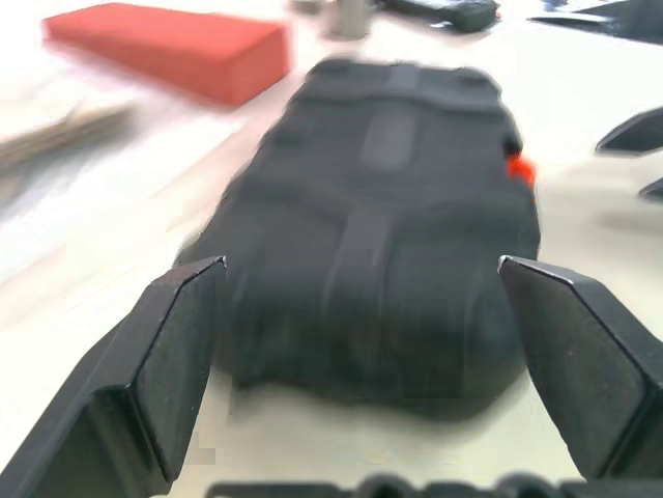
Let's figure out how wide the case is. Answer: 13.8 cm
